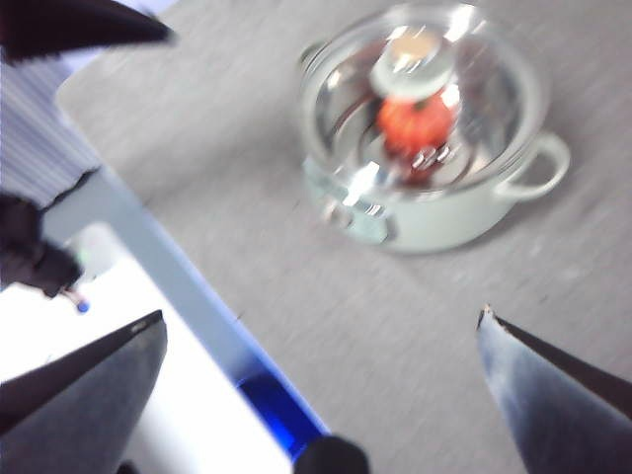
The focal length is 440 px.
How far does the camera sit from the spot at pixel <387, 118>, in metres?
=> 0.488
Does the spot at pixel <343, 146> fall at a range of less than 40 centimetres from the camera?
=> no
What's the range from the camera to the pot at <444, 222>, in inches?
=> 16.7
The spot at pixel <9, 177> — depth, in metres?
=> 1.526
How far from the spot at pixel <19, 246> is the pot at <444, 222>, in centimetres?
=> 44.4
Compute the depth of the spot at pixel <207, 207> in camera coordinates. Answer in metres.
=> 0.594
